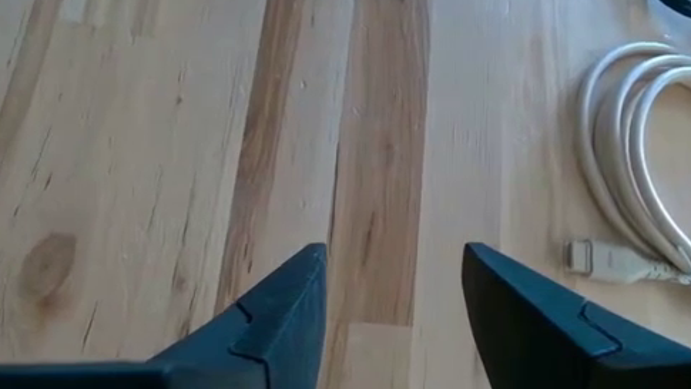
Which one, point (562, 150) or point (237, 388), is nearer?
point (237, 388)

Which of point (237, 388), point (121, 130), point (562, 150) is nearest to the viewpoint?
point (237, 388)

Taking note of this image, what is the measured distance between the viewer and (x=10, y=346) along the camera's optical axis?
0.176m

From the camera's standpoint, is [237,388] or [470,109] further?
[470,109]

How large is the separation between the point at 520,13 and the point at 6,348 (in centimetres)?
29.7

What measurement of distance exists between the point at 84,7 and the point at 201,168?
0.092 m

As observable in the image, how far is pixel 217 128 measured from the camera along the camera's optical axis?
0.211 m

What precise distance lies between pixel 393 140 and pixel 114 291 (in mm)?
141

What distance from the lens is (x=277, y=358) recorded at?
0.062 meters

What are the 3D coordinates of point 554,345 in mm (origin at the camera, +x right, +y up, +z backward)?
(30, -22, -66)

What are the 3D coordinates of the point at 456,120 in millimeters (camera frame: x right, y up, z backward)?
(59, 39, -240)

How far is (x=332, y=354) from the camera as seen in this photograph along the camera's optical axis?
202 mm

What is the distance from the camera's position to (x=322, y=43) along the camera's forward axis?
23.1cm

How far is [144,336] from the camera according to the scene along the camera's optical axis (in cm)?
18.7

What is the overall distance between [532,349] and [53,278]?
183 mm

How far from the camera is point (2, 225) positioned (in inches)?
7.23

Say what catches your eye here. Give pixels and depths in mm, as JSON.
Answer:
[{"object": "white coil", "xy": [677, 232], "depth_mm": 228}]

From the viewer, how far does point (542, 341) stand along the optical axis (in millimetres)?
70
